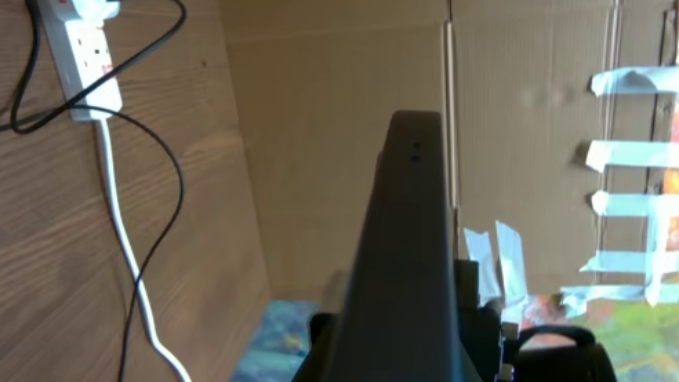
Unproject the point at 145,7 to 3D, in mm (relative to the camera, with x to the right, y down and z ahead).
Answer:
(-270, -257, 635)

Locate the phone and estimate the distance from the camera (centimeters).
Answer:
[410, 276], 7.8 centimeters

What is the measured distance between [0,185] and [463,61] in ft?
2.410

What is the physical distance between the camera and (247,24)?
88.6 cm

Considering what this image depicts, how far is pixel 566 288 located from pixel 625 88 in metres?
0.453

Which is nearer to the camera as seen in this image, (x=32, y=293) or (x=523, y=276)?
(x=32, y=293)

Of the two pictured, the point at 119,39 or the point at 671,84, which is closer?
the point at 119,39

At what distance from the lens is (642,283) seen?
3.159 ft

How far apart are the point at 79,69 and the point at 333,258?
67.9 cm

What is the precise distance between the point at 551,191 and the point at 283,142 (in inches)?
22.53

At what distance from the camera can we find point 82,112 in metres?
0.492

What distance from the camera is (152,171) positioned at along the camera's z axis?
63.4cm

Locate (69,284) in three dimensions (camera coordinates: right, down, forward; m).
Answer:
(-0.278, 0.097, 0.481)

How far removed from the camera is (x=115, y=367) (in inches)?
21.35

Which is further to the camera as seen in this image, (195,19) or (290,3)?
(290,3)

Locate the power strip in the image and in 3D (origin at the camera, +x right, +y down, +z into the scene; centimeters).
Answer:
(93, 64), at (-26.4, -13.7, 49.3)

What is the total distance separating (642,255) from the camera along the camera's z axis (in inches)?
37.05

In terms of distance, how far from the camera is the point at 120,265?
56.1 centimetres

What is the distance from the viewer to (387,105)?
2.944ft
